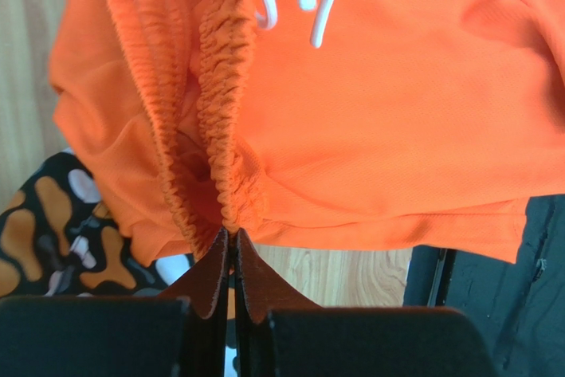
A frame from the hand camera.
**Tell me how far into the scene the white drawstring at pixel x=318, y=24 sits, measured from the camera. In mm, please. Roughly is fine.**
approximately 203mm

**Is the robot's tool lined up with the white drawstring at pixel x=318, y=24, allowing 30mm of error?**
no

